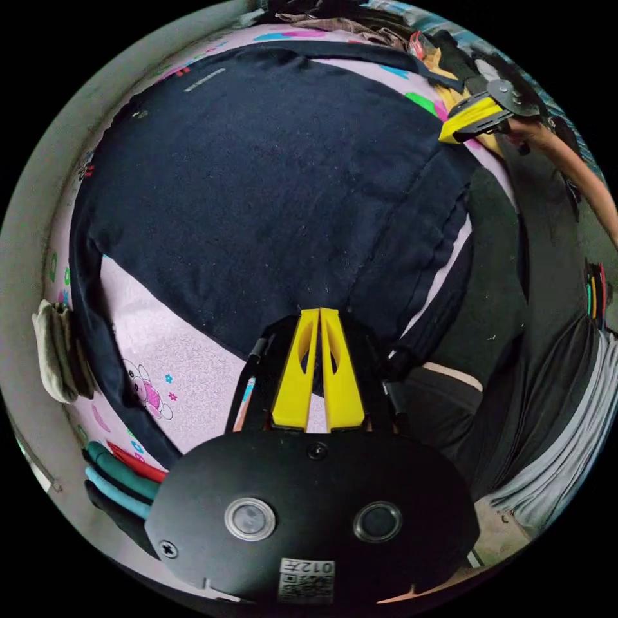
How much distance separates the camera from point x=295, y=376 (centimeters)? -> 7.8 cm
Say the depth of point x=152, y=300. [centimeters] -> 22.2 cm
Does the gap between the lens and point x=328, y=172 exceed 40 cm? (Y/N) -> N
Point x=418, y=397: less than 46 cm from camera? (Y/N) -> Y
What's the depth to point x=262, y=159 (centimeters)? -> 18.1 cm
